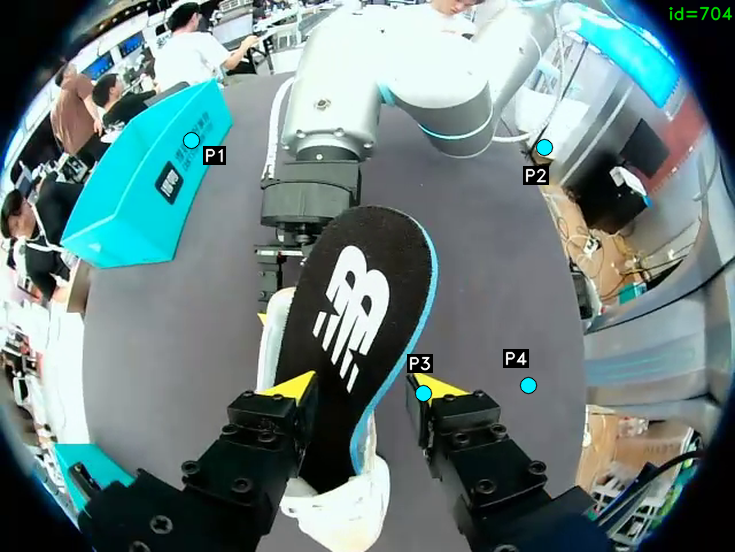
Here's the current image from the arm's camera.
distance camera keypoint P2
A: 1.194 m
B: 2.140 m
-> A
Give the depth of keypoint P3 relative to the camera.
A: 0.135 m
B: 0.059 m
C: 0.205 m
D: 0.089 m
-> D
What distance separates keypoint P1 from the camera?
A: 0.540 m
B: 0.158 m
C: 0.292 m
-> C
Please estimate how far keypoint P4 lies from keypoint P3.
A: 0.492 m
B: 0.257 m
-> B
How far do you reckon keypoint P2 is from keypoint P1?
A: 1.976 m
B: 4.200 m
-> A
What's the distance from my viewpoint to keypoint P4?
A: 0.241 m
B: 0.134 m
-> A
